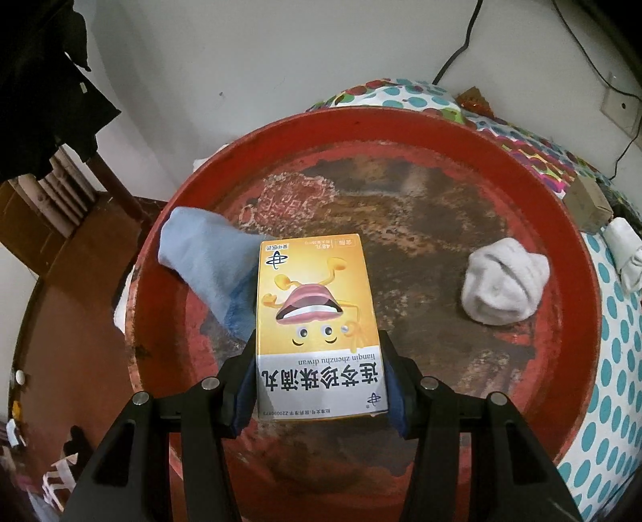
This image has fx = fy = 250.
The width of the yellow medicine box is 5.0 centimetres.
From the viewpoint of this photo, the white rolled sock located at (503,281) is 10.9 centimetres away.
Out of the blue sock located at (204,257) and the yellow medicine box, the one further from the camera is the blue sock.
